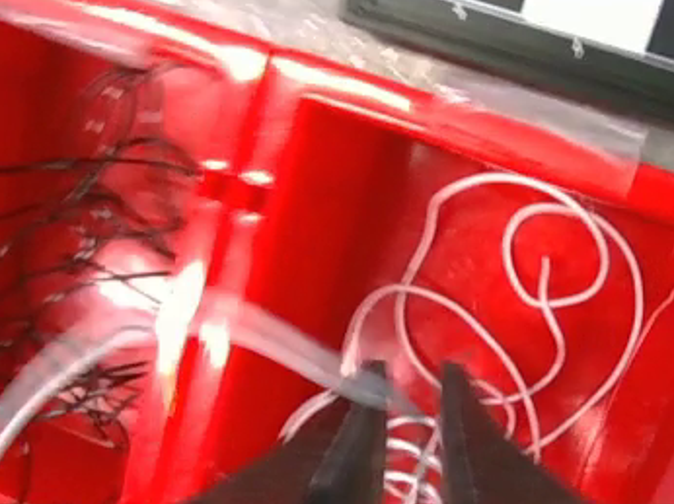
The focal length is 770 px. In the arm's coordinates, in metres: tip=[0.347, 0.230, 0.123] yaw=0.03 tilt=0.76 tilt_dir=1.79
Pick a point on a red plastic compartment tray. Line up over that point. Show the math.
Red plastic compartment tray: at (322, 158)
Going straight down, the gripper lands at: (482, 297)
Offset right in the picture ≈ -0.033 m
Offset up in the picture ≈ 0.043 m
Picture right, in the arm's axes = (cos(yaw), sin(yaw)) = (cos(0.03), sin(0.03)) = (1.000, 0.030)
Picture up, in the arm's axes = (-sin(yaw), cos(yaw)) = (-0.030, 1.000)
Move = offset right × picture right + offset up × picture up = -0.033 × (1.000, 0.030) + 0.043 × (-0.030, 1.000) = (-0.034, 0.042) m
Target = tip + move = (0.347, 0.230) + (-0.034, 0.042) = (0.313, 0.272) m
Distance to move = √((-0.034)² + 0.042²) = 0.054 m
Lined up before moving (within 0.02 m)? 0.054 ≥ 0.02, so no
